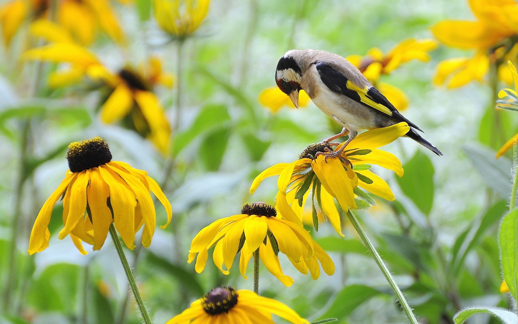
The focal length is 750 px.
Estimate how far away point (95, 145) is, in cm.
42.9
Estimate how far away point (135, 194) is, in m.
0.41
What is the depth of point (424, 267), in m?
0.62
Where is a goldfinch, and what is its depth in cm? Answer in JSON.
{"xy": [340, 94], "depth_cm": 44.6}
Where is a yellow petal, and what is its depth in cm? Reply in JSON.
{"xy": [45, 217], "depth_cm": 40.6}
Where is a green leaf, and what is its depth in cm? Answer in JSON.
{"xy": [474, 235], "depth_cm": 54.7}
